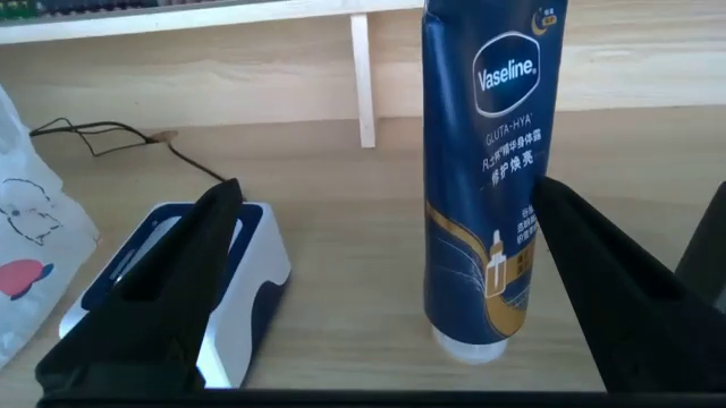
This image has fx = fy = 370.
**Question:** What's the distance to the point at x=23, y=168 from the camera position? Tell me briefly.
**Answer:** 301 mm or so.

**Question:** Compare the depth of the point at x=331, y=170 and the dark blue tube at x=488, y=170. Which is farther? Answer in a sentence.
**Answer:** That would be the point at x=331, y=170.

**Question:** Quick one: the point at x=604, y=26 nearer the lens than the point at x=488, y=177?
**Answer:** nope

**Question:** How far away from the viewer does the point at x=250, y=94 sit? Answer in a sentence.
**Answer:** It's roughly 519 mm from the lens.

